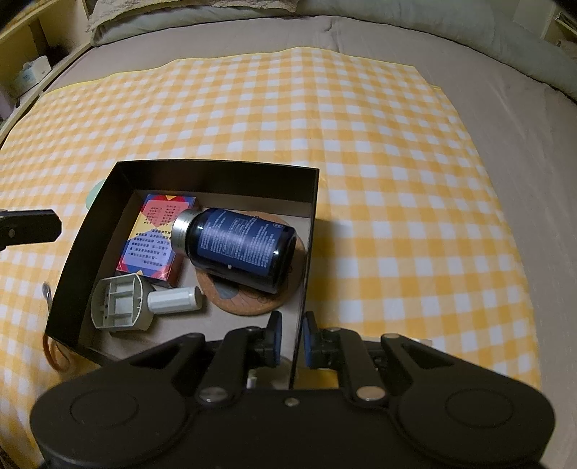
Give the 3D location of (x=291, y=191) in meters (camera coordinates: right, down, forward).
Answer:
(-0.002, -0.051, 0.228)

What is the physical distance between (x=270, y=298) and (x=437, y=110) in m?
0.412

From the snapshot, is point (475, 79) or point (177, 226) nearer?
point (177, 226)

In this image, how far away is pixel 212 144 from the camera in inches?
12.18

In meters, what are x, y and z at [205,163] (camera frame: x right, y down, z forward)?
(-0.075, -0.074, 0.210)

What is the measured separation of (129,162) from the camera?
21.1 cm

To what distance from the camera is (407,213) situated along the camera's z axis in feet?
0.872

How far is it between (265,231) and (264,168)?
0.059m

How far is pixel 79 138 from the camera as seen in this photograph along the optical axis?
1.084 feet

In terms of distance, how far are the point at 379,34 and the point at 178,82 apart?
1.790ft

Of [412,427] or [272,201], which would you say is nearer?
[412,427]

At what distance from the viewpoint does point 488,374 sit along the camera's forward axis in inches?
2.11

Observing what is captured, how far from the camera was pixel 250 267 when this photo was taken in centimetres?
17.9

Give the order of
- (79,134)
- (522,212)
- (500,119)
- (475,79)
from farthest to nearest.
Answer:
1. (475,79)
2. (500,119)
3. (79,134)
4. (522,212)

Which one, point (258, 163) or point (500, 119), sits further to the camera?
point (500, 119)

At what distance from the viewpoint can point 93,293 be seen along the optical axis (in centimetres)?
19.8

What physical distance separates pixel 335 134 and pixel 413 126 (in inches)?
5.19

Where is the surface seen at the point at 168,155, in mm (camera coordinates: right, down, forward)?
(-162, -123, 305)

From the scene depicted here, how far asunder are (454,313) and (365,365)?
201 millimetres

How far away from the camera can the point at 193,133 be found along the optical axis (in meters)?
0.323

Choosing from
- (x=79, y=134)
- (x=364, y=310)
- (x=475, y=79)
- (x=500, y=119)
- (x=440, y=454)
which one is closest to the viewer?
(x=440, y=454)

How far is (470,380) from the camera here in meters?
0.053
